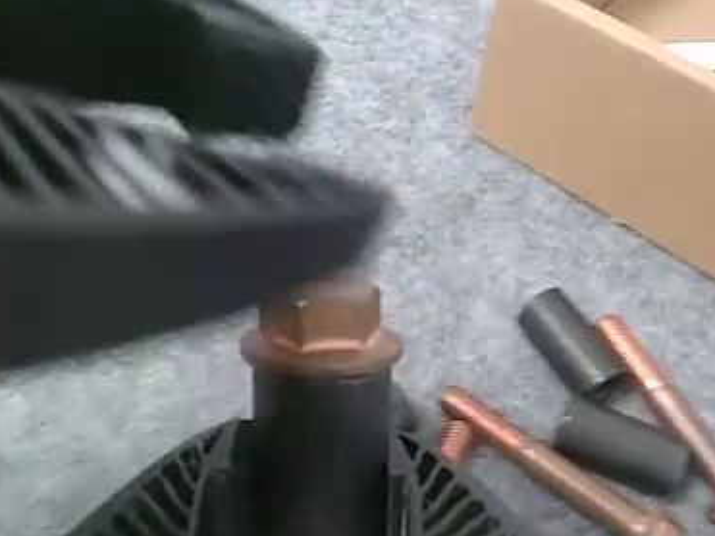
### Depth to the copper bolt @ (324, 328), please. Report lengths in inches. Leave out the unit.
4.3

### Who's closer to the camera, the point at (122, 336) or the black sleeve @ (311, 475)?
point at (122, 336)

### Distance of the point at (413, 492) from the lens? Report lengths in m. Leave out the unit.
0.112

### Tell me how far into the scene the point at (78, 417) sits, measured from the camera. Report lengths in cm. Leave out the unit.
25.0

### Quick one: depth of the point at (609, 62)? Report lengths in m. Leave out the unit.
0.271

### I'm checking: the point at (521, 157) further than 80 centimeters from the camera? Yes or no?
No

